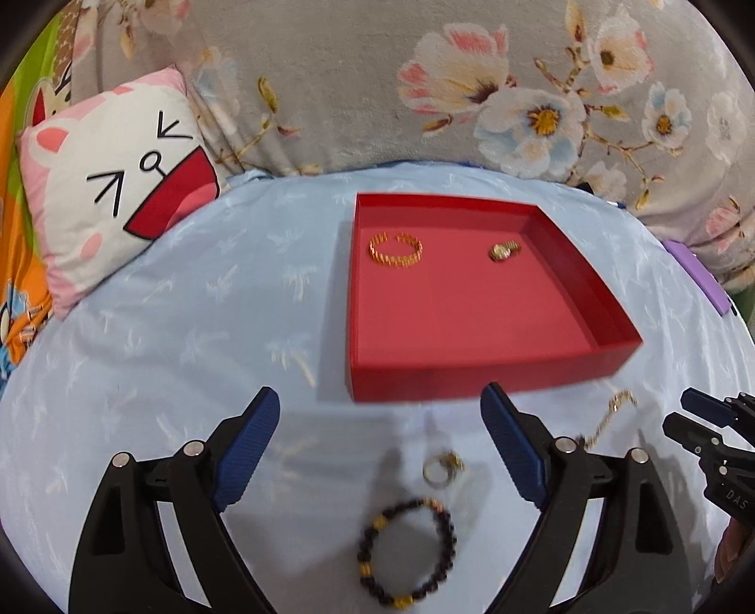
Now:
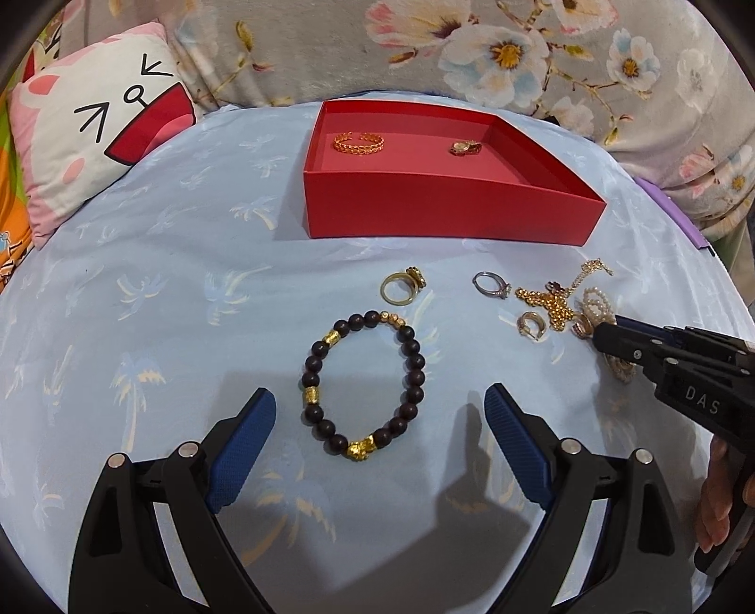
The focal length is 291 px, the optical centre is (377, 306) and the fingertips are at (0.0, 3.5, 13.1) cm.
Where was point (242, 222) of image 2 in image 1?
[280, 368]
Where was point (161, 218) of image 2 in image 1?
[190, 341]
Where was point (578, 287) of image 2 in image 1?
[602, 432]
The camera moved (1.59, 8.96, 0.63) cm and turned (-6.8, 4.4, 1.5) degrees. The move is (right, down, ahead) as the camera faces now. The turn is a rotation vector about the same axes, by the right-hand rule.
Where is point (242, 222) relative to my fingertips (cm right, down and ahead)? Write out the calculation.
Match in image 1: (280, 368)
Lens distortion: too large to triangulate
Depth by eye ≈ 19.9 cm
Right of the camera ≈ -10.4 cm
Down from the camera ≈ -6.5 cm
From the fingertips = (right, down, depth) - fingertips = (-10.4, -6.5, 19.9) - (0.0, 3.5, 13.1) = (-10.4, -10.0, 6.8) cm
Would the fingertips close on that exact spot? no
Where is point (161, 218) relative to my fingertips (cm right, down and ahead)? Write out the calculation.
Match in image 1: (190, 341)
Lens distortion: too large to triangulate
Depth by eye ≈ 20.2 cm
Right of the camera ≈ -19.8 cm
Down from the camera ≈ -8.0 cm
From the fingertips = (right, down, depth) - fingertips = (-19.8, -8.0, 20.2) - (0.0, 3.5, 13.1) = (-19.8, -11.5, 7.1) cm
Would the fingertips close on that exact spot? no
